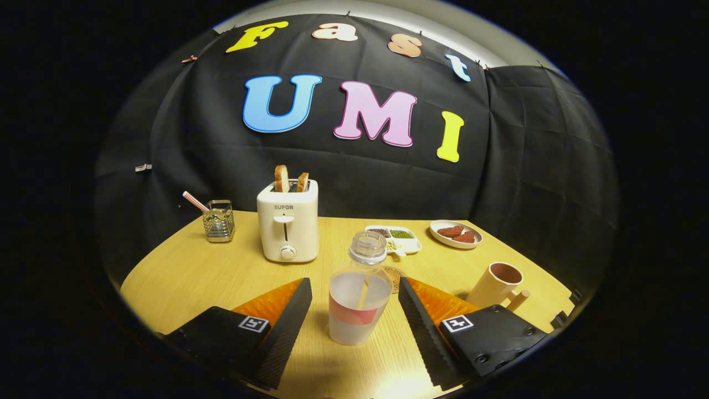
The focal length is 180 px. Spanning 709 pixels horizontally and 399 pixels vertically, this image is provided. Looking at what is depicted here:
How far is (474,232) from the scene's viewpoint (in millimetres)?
592

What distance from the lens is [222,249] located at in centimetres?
32.5

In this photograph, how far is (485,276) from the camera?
231 mm

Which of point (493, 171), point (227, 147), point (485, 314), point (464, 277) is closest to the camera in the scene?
point (485, 314)

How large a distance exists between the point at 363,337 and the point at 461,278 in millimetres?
302

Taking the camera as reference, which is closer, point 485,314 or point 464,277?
point 485,314

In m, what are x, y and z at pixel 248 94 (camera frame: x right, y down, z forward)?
(-0.439, -0.511, 0.483)

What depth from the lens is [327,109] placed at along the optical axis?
607 millimetres

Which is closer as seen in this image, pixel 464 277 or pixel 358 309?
pixel 358 309

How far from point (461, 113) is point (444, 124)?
0.190m

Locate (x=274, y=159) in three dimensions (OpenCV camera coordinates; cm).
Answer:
(-31.8, -20.7, 60.5)

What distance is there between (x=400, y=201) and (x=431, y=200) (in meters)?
0.197

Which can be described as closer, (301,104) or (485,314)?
(485,314)

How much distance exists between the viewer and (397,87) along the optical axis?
0.655m

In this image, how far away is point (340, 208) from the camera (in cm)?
75.0

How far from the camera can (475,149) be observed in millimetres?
900

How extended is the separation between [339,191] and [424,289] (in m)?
0.638

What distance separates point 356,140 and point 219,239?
0.616 meters

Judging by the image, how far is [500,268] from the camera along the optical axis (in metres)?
0.252

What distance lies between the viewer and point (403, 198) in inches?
32.55

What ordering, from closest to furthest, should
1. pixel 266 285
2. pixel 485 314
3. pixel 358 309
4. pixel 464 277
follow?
pixel 485 314, pixel 358 309, pixel 266 285, pixel 464 277

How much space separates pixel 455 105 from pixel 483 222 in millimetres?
849

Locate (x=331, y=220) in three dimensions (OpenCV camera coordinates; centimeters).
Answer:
(-9.9, 5.5, 64.6)
